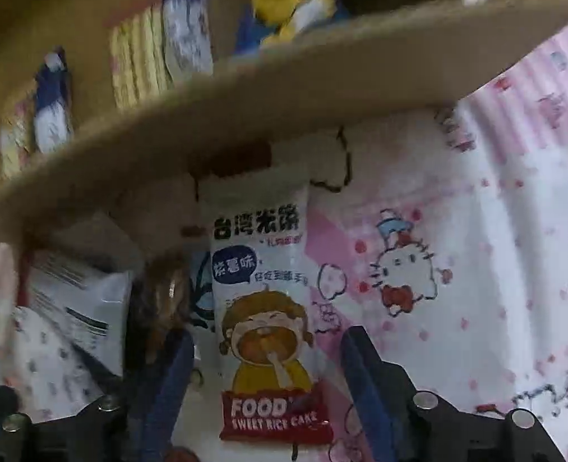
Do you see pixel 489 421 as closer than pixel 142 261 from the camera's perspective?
Yes

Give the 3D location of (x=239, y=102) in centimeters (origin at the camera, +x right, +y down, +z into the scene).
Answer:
(-0.9, -2.6, 6.5)

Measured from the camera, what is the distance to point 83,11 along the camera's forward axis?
15.2 centimetres

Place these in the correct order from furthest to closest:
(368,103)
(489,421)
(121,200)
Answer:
(121,200) → (368,103) → (489,421)

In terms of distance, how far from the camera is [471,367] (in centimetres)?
10.4

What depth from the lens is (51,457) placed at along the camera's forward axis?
5.6cm

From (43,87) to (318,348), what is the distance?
0.623ft

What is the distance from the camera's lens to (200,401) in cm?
13.1

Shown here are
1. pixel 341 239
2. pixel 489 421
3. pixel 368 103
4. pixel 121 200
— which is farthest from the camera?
pixel 121 200

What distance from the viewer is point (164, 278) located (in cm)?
14.3

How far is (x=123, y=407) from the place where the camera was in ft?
0.23

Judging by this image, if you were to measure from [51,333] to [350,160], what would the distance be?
0.18m

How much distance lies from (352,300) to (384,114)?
0.07 metres

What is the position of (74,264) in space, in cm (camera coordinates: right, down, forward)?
(-9.6, 1.4, 13.8)

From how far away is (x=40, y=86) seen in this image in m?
0.14

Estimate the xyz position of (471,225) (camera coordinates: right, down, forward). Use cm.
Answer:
(6.9, -0.3, 11.4)

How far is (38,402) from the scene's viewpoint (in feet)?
0.50

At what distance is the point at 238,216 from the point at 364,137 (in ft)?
0.19

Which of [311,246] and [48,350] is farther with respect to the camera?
[48,350]

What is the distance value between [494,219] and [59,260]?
0.626 feet

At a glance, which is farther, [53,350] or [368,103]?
[53,350]

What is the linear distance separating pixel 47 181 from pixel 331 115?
0.281 ft

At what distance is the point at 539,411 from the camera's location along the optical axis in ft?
0.30
